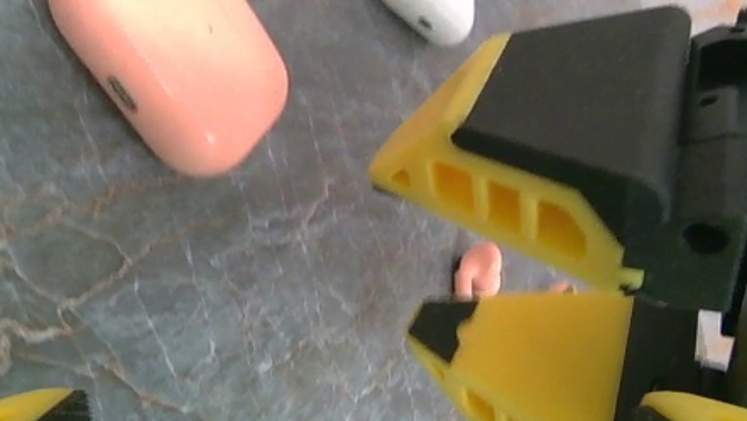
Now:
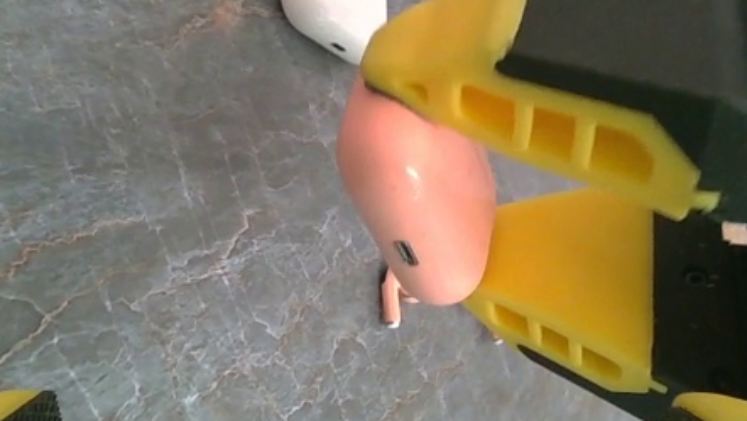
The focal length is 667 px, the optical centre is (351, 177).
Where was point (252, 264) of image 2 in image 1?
[330, 235]
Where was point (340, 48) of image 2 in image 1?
[427, 25]
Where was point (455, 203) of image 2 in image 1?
moved
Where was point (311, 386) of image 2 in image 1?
[382, 370]
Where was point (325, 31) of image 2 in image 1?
[411, 7]
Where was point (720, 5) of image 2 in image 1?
moved
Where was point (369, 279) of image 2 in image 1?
[442, 267]
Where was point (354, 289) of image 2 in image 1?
[427, 276]
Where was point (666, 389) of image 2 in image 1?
moved
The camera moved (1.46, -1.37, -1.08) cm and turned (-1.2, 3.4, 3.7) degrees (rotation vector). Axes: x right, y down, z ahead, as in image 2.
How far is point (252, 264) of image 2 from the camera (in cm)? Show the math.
In image 1: (330, 235)
Lens distortion: small
Without the rotation = (330, 235) rotated by (1.2, -3.4, -3.7) degrees = (294, 224)
Disparity in x = 294 - 252 = 42 px
Pixels from centre = 294 - 351 = -57 px
Depth = (focal length * move right - pixels from centre * move ahead) / disparity = (667 * 1.46 - (-57) * (-1.08)) / 42 = (973.82 - 61.56) / 42 = 912.26 / 42 = 21.7 cm
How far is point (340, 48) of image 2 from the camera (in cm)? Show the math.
In image 1: (427, 25)
Lens distortion: small
Without the rotation = (427, 25) rotated by (1.2, -3.4, -3.7) degrees = (377, 8)
Disparity in y = 8 - 48 = -40 px
Pixels from centre = 8 - 177 = -169 px
Depth = (focal length * move down - pixels from centre * move ahead) / disparity = (667 * (-1.37) - (-169) * (-1.08)) / (-40) = (-913.79 - 182.52) / (-40) = -1096.31 / (-40) = 27.4 cm
